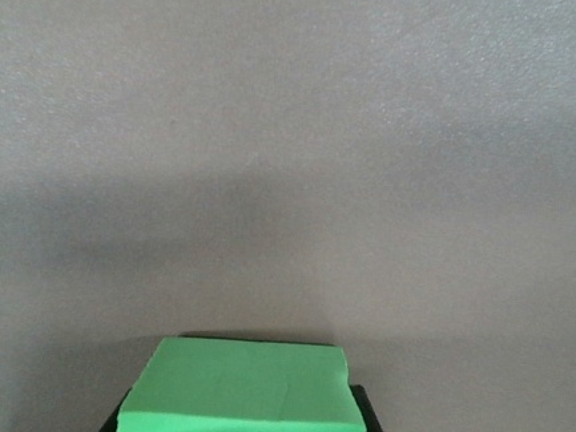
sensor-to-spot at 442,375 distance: 179 mm.
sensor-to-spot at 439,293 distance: 174 mm.
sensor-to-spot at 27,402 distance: 182 mm.
